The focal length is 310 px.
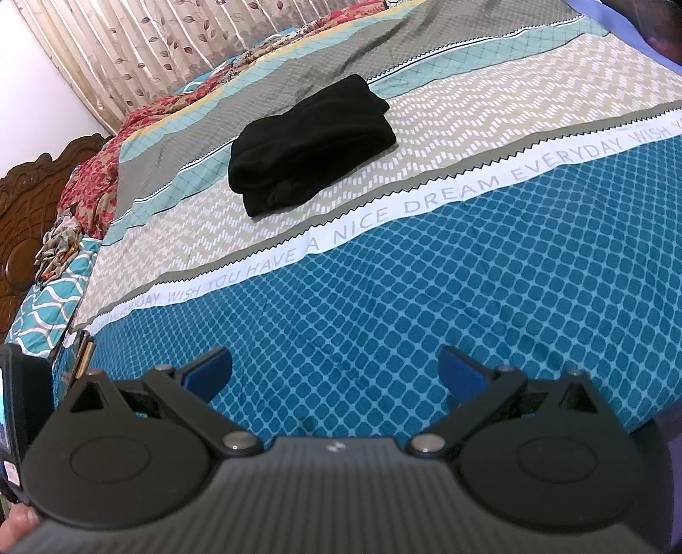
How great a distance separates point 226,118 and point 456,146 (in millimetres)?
608

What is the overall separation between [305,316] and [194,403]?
0.676 feet

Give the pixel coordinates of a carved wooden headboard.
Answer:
(25, 212)

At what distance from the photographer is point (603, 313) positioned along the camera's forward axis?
5.71 inches

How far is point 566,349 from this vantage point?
150mm

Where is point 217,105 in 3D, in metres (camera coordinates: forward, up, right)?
(0.767, 0.479, -0.327)

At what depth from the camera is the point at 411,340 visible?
20.8cm

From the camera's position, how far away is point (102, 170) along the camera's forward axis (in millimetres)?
886

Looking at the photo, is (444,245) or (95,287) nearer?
(444,245)

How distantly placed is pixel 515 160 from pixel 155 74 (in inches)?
65.00

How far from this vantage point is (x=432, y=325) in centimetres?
20.7

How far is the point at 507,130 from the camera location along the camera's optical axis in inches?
11.53

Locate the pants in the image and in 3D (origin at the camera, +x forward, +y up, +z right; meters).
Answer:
[310, 144], at (0.363, 0.158, -0.027)

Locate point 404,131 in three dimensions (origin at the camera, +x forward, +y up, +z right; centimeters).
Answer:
(39.5, 19.5, 9.7)

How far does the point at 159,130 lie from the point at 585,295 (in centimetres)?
114.4

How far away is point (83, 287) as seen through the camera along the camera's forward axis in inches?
29.23

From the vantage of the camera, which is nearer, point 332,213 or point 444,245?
point 444,245

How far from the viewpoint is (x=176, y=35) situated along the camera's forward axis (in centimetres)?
102.1

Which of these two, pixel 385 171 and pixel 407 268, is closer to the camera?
pixel 407 268
